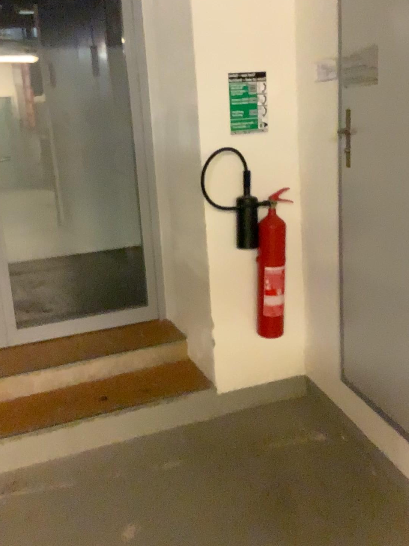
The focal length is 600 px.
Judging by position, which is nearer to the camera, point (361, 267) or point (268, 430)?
point (361, 267)

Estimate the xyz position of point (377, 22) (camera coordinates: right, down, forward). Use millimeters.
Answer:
(606, -875, 2078)

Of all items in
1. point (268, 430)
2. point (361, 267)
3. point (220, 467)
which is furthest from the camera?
point (268, 430)

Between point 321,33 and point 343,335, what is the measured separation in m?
1.35

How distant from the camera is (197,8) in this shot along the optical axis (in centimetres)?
266

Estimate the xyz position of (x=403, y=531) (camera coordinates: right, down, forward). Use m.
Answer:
(0.72, 0.94, 2.24)

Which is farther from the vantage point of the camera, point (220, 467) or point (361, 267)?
point (220, 467)

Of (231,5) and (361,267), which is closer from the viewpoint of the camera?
(361,267)

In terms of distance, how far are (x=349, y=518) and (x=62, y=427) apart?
1341mm

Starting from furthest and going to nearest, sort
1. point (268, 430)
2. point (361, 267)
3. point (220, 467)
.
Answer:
point (268, 430)
point (220, 467)
point (361, 267)

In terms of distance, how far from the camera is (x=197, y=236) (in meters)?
3.09

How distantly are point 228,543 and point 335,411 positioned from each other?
967 mm

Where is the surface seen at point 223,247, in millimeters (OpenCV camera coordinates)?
(90, -124, 2941)

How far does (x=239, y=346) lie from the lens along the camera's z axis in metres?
3.12

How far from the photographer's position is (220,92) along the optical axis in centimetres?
277

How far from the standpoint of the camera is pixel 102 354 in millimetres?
3371

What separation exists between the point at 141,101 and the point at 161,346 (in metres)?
1.39

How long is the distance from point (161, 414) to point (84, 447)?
40cm

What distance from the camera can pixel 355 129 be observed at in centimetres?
237

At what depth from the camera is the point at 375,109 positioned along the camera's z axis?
2.18m

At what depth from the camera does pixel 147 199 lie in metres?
3.53

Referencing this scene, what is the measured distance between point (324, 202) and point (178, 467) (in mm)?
1365

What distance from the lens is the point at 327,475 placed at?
8.54 feet
